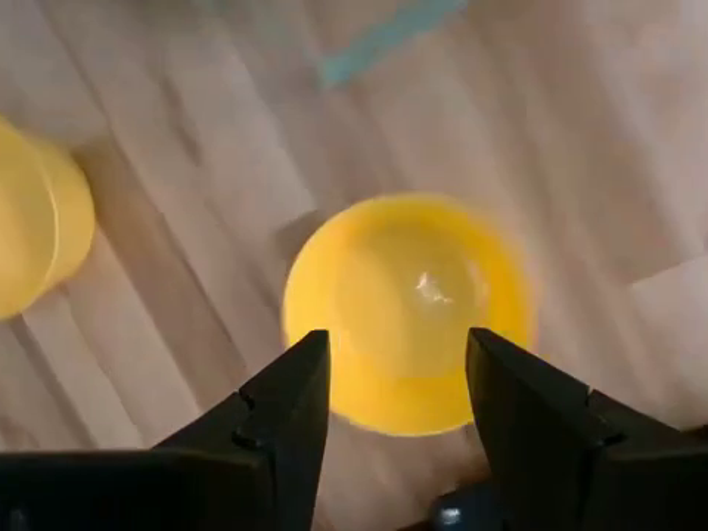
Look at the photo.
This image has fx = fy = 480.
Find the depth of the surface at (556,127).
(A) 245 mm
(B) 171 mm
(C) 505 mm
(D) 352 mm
A
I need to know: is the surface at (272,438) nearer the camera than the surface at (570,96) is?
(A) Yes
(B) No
A
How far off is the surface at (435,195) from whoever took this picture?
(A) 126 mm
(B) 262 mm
B
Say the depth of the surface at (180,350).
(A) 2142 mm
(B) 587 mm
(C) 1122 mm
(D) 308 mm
D
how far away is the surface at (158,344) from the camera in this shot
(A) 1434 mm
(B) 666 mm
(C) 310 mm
C
